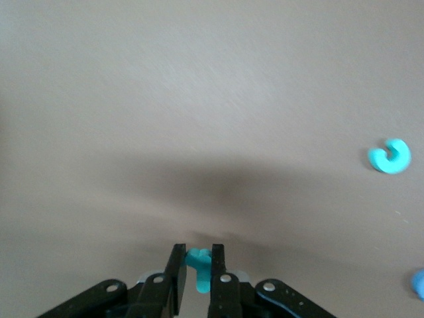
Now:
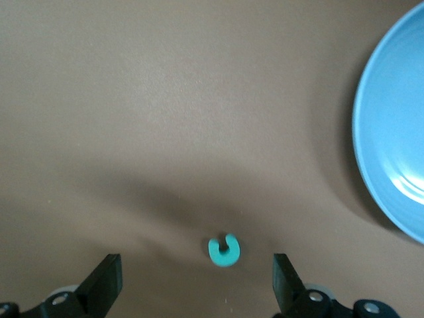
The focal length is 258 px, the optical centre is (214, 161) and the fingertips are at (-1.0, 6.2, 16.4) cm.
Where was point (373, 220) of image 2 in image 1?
out of view
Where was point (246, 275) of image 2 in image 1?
[419, 177]
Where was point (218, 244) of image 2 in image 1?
[383, 152]
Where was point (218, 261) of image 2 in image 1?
[389, 168]
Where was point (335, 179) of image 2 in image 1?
out of view
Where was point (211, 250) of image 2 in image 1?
[376, 159]
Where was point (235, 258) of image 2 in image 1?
[406, 161]
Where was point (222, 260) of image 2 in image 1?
[393, 166]
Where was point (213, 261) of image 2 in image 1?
[382, 169]
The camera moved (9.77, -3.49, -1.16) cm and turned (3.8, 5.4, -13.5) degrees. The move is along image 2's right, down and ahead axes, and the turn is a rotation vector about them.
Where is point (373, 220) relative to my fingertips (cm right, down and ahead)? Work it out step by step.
In image 1: out of view, so can't triangulate
Estimated depth: about 21.6 cm
Right of the camera: about 13.5 cm
Down from the camera: about 5.0 cm
Offset = (right, down, depth) - fingertips = (13.5, 5.0, 21.6) - (-1.0, 6.2, 16.4) = (14.5, -1.2, 5.2) cm
Is that point where the fingertips would close? no
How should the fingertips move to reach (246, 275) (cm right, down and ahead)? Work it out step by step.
In image 1: (419, 177)
Lens distortion: small
Corrected for the turn = (419, 177) rotated by (-3.8, -5.4, 13.5) degrees = (374, 235)
Parallax in x = 374 - 246 = 128 px
Pixels from centre = 374 - 214 = 160 px
Depth = (focal length * move right - pixels from centre * move ahead) / parallax = (258 * 9.77 - 160 * (-1.16)) / 128 = (2520.66 - (-185.6)) / 128 = 2706.26 / 128 = 21.1 cm
Right of the camera = (x - centre x) * depth / focal length = (246 - 214) * 21.1 / 258 = 2.6 cm
Down from the camera = (y - centre y) * depth / focal length = (275 - 161) * 21.1 / 258 = 9.3 cm
Offset = (right, down, depth) - fingertips = (2.6, 9.3, 21.1) - (-1.0, 6.2, 16.4) = (3.6, 3.1, 4.7) cm
Is that point where the fingertips would close? no
